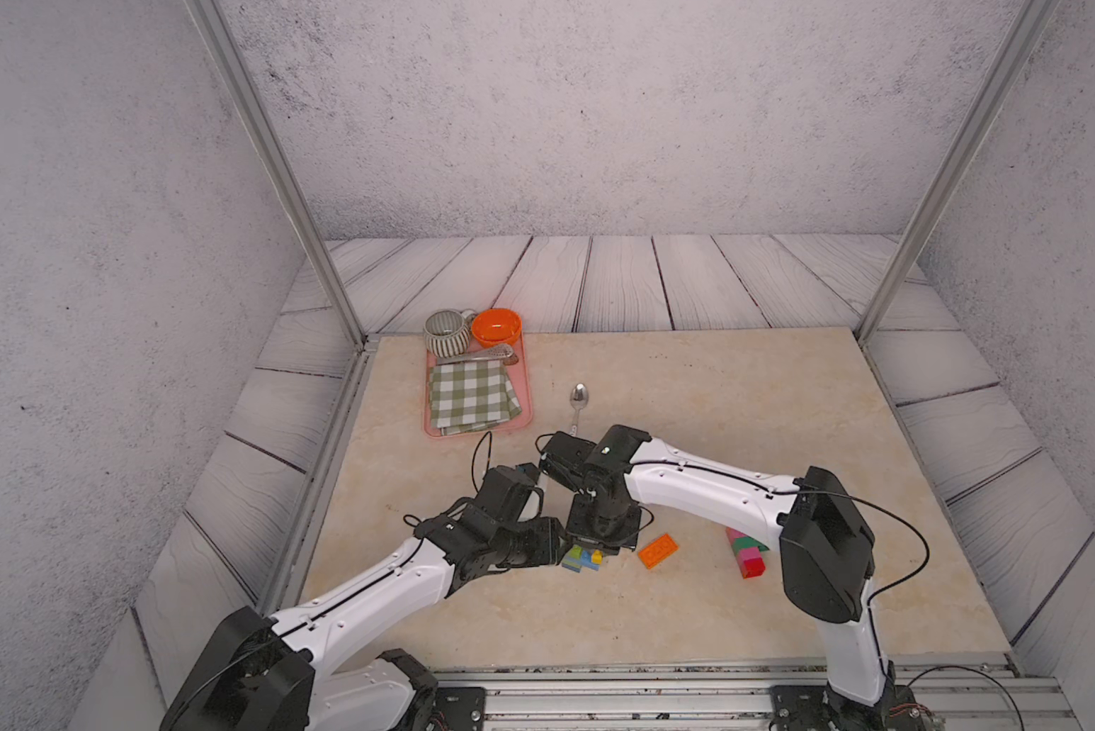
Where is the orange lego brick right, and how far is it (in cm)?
(657, 551), 90.3 cm
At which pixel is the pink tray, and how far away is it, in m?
(519, 373), 1.157 m
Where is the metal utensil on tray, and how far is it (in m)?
(503, 354), 1.139 m
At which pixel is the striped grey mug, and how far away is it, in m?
(446, 335), 1.137 m
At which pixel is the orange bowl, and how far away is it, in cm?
(492, 327), 120.7 cm
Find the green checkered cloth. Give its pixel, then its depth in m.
(473, 393), 1.118 m
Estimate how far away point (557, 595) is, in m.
0.854
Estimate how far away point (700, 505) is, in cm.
55.4
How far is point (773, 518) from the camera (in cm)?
49.8
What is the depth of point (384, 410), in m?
1.115
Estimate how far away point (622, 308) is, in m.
1.224
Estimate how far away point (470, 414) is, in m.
1.078
